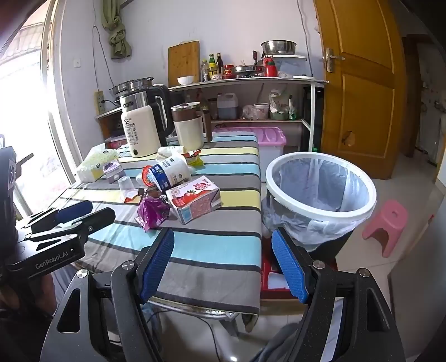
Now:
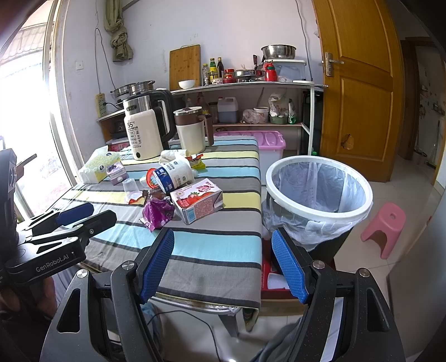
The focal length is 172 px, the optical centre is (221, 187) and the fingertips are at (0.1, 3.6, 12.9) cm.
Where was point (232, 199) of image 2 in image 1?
[230, 197]
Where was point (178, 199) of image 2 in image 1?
[174, 198]
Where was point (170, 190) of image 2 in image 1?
[166, 188]
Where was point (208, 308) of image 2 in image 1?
[204, 314]
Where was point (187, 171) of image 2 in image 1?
[183, 169]
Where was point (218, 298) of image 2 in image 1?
[214, 304]
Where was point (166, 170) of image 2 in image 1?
[161, 168]
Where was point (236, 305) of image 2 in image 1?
[233, 310]
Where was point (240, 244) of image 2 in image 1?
[238, 245]
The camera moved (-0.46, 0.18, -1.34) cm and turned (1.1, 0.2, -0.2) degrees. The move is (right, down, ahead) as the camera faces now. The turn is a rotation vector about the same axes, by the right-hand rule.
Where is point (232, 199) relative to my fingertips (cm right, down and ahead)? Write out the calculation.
Same point in image 1: (230, 197)
Lens distortion: small
With the camera's turn undone = (230, 197) rotated by (-1.1, -0.2, 0.2) degrees = (229, 200)
Parallax in x = 229 - 232 = -3 px, too small to triangulate
Depth: about 30.5 cm
Right of the camera = (x - centre x) * depth / focal length = (232 - 221) * 30.5 / 172 = 2.0 cm
Down from the camera = (y - centre y) * depth / focal length = (199 - 187) * 30.5 / 172 = 2.1 cm
Offset = (right, down, depth) - fingertips = (2.0, 2.1, 30.5) - (0.1, 3.6, 12.9) = (1.9, -1.5, 17.6) cm
Between the fingers? no
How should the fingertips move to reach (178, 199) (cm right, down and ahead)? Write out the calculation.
Same point in image 1: (174, 198)
Lens distortion: small
With the camera's turn undone = (174, 198) rotated by (-1.1, -0.2, 0.2) degrees = (173, 201)
Parallax in x = 173 - 178 = -5 px, too small to triangulate
Depth: about 25.9 cm
Right of the camera: about -6.6 cm
Down from the camera: about 1.9 cm
Offset = (right, down, depth) - fingertips = (-6.6, 1.9, 25.9) - (0.1, 3.6, 12.9) = (-6.7, -1.7, 13.0) cm
Between the fingers? no
